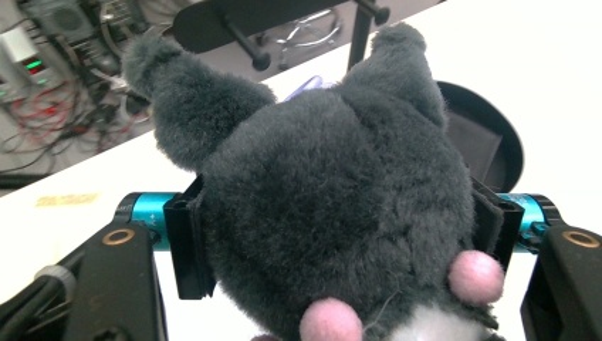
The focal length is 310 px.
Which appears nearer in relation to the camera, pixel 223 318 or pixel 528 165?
pixel 223 318

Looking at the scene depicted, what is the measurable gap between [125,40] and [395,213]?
1.569m

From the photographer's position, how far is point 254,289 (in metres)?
0.070

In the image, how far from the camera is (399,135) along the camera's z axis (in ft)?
0.237

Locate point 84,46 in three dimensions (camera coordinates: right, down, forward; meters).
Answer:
(-0.810, -0.465, 1.141)

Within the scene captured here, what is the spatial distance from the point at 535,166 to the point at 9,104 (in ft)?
5.538

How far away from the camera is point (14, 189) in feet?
3.438

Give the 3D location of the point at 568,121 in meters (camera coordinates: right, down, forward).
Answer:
(0.307, -0.057, 0.351)

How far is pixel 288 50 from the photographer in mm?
1263

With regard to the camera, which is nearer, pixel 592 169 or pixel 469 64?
pixel 592 169

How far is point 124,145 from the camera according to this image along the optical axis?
0.362 metres

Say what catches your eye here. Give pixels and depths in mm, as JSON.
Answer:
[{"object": "grey plush toy", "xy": [334, 206], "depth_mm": 67}]

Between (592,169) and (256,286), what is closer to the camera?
(256,286)

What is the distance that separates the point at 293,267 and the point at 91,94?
147.9 cm

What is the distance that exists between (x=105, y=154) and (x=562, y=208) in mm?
491

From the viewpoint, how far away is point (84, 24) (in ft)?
3.607

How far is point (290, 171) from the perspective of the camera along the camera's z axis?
6.9 centimetres

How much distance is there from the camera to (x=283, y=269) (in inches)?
2.68
